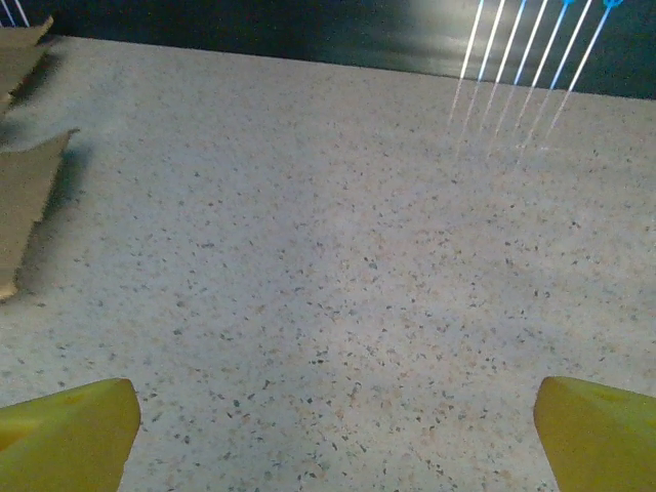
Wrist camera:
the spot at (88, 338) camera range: 200 millimetres
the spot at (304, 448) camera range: 169 millimetres
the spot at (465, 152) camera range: 325 millimetres
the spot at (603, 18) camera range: 354 millimetres
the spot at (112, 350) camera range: 197 millimetres
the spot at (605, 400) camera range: 76 millimetres
